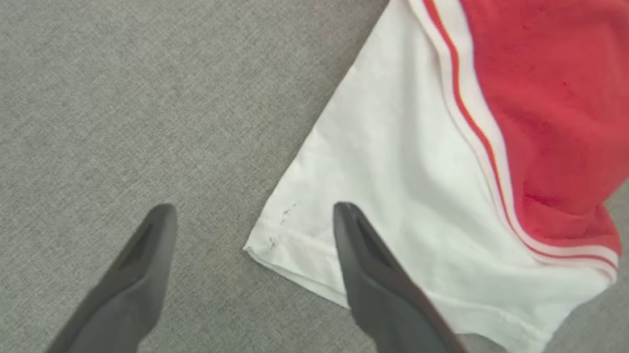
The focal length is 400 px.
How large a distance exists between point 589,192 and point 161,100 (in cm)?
20.0

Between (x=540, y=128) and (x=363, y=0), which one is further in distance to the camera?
(x=363, y=0)

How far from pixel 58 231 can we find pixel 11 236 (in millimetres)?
24

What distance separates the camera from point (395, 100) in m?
0.171

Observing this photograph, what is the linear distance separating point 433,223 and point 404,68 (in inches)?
2.58

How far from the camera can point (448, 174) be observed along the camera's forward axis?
171 mm

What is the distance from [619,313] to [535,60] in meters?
0.130

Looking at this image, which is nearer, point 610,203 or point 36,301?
point 36,301

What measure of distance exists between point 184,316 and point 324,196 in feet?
0.277

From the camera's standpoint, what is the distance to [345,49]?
0.207m

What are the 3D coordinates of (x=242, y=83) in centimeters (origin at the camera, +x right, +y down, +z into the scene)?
(-3.6, -4.7, 19.7)

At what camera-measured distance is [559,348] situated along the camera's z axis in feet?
0.657

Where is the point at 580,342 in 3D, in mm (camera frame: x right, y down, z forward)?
(124, 78, 203)

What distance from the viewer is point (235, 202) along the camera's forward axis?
184 mm

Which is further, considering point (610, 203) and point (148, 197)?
point (610, 203)

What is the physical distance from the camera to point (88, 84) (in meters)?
0.187

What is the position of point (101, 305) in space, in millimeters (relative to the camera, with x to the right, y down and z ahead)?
(-39, 24, 66)

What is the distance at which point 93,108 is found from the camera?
0.605ft

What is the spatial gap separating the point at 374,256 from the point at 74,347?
61 millimetres

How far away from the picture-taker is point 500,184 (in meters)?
0.179

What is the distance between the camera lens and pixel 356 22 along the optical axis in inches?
8.31
